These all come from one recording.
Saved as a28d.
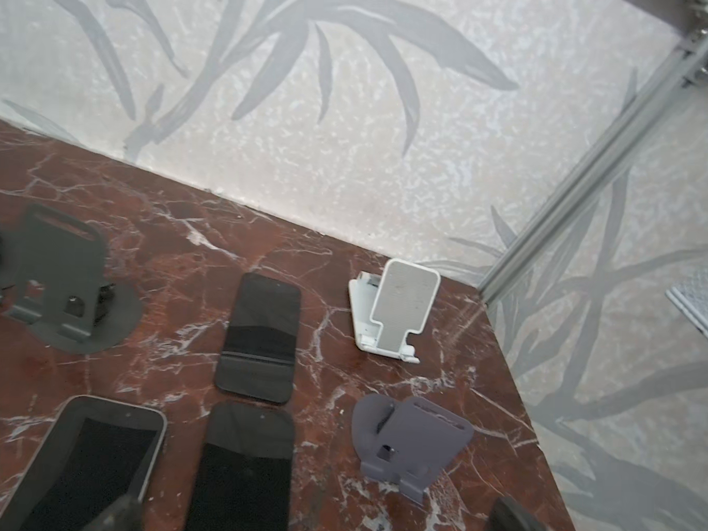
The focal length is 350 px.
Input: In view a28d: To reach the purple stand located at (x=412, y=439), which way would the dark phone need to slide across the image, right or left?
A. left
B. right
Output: B.
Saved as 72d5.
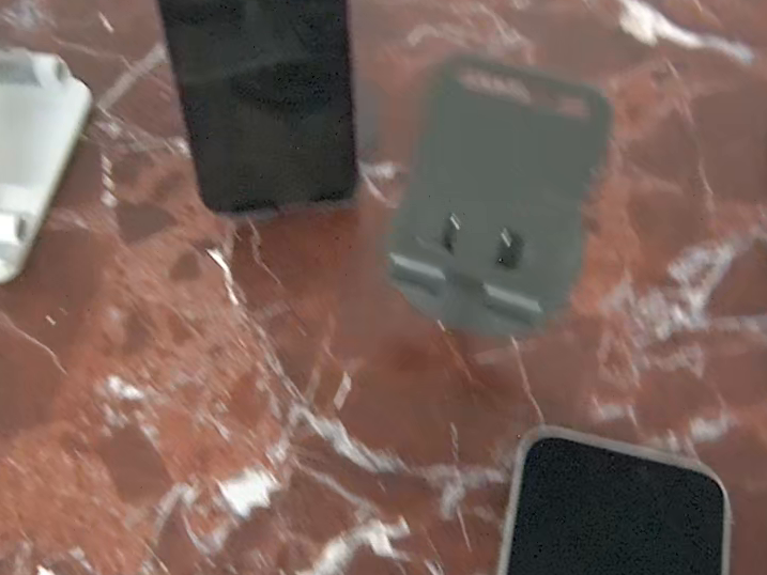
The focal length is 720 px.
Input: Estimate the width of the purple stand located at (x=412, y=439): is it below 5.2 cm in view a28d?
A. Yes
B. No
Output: B.
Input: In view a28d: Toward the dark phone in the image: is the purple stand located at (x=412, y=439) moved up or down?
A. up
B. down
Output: A.
